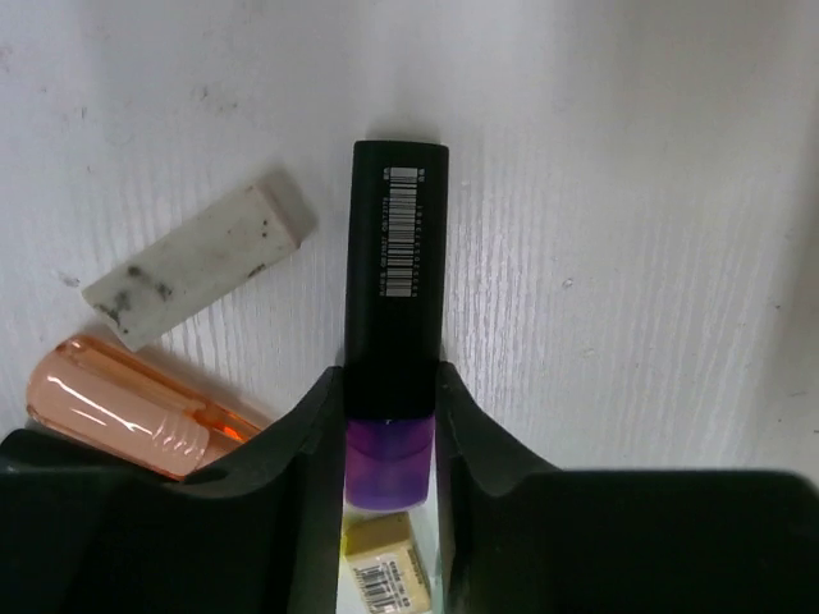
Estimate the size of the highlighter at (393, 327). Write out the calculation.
Real size ≈ 10.0 cm
Opposite edges: (387, 511), (400, 143)
Size in pixels = √((400 - 387)² + (511 - 143)²) = 368 px
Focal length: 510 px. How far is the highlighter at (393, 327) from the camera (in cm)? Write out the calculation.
Depth = focal length · real size / size in pixels = 510 · 10.0 / 368 = 13.9 cm
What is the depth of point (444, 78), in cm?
12.6
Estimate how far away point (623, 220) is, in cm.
14.2
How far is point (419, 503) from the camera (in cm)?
14.9
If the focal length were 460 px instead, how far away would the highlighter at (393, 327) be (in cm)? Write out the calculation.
Depth = focal length · real size / size in pixels = 460 · 10.0 / 368 = 12.5 cm
